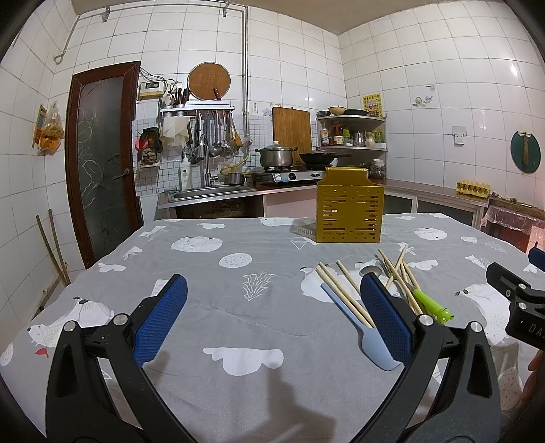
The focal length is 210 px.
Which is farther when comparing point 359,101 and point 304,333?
point 359,101

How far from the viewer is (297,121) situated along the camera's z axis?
1.906m

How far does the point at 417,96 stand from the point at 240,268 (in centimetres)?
219.8

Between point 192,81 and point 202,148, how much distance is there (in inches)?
23.81

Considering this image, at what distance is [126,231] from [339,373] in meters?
1.761

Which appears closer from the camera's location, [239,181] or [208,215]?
[208,215]

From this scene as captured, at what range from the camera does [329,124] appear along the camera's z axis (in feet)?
6.636

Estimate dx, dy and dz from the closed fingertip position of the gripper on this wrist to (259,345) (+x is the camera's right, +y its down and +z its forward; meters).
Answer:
(-0.014, 0.101, 0.062)

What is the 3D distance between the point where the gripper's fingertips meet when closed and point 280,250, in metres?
0.298

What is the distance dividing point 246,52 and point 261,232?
72.33 inches

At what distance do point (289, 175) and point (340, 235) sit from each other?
100.6cm

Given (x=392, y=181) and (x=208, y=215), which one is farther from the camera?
(x=392, y=181)

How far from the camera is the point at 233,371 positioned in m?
0.159

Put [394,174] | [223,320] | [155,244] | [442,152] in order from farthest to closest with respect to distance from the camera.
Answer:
[394,174] > [442,152] > [155,244] > [223,320]

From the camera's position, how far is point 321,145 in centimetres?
209.0

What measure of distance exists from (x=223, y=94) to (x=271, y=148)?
0.668 m

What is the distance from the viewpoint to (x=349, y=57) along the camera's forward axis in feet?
6.368

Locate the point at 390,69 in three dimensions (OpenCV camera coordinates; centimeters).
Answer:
(125.4, -157.1, 156.0)

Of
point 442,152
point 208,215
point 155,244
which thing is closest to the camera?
point 155,244

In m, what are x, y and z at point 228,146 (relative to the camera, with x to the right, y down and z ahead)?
(-0.347, -0.561, 1.583)

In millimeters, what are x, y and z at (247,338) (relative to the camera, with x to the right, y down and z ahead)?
(-27, 133, 203)

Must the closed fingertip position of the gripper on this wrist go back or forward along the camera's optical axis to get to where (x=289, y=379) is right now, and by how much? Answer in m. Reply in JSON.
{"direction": "forward", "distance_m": 0.019}

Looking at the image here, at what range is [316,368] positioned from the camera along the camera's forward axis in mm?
159

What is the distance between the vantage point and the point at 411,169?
1708 mm

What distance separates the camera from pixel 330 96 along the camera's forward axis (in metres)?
2.074

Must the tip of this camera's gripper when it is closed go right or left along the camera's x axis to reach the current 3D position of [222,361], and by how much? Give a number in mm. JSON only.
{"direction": "left", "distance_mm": 49}

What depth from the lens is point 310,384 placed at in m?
0.142
